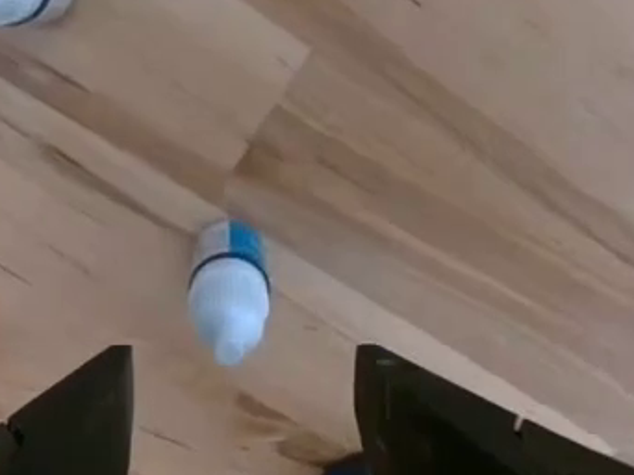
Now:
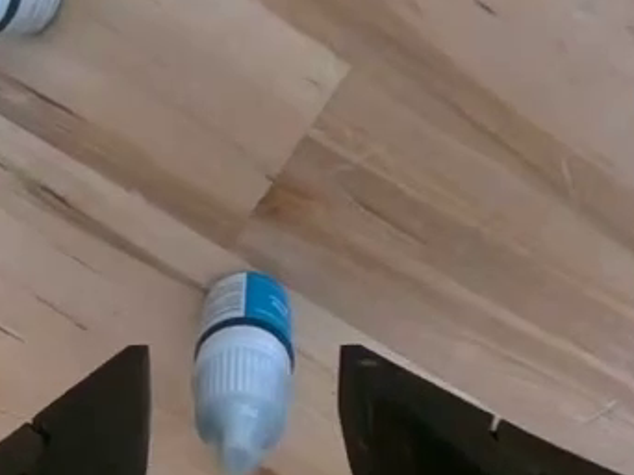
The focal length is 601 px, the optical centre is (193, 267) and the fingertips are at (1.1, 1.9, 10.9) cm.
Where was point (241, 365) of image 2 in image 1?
[227, 291]
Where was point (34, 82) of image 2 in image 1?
[52, 62]
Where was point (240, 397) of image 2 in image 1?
[224, 321]
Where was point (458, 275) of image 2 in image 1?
[400, 220]
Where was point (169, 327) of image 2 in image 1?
[163, 269]
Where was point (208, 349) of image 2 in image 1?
[200, 278]
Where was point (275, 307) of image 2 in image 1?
[253, 245]
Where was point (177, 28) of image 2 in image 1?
[171, 17]
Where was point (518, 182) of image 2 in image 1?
[444, 143]
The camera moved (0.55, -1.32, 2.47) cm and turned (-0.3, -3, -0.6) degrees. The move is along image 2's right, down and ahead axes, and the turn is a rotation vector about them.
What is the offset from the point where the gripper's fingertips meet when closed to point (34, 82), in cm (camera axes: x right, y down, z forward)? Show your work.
Match in image 1: (52, 62)
Lens distortion: small
Corrected for the turn = (52, 62) rotated by (0.3, 3, 0.6) degrees = (87, 59)
Shift in x = 87 - 34 = 53 px
Pixels from centre = 87 - 193 = -106 px
Depth = (focal length × move right - pixels from centre × move ahead) / shift = (601 × 0.55 - (-106) × 2.47) / 53 = (330.55 - (-261.82)) / 53 = 592.37 / 53 = 11.2 cm
Right of the camera = (x - centre x) × depth / focal length = (34 - 193) × 11.2 / 601 = -3.0 cm
Down from the camera = (y - centre y) × depth / focal length = (82 - 267) × 11.2 / 601 = -3.4 cm
From the fingertips = (right, down, depth) - fingertips = (-3.0, -3.4, 11.2) - (1.1, 1.9, 10.9) = (-4.1, -5.3, 0.3) cm
Between the fingers? no
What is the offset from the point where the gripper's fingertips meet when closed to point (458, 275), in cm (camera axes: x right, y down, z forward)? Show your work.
Match in image 1: (400, 220)
Lens distortion: small
Corrected for the turn = (400, 220) rotated by (0.3, 3, 0.6) degrees = (436, 218)
Shift in y = 218 - 275 = -57 px
Pixels from centre = 218 - 267 = -49 px
Depth = (focal length × move down - pixels from centre × move ahead) / shift = (601 × (-1.32) - (-49) × 2.47) / (-57) = (-793.32 - (-121.03)) / (-57) = -672.29 / (-57) = 11.8 cm
Right of the camera = (x - centre x) × depth / focal length = (458 - 193) × 11.8 / 601 = 5.2 cm
Down from the camera = (y - centre y) × depth / focal length = (275 - 267) × 11.8 / 601 = 0.2 cm
From the fingertips = (right, down, depth) - fingertips = (5.2, 0.2, 11.8) - (1.1, 1.9, 10.9) = (4.1, -1.7, 0.9) cm
Between the fingers? maybe
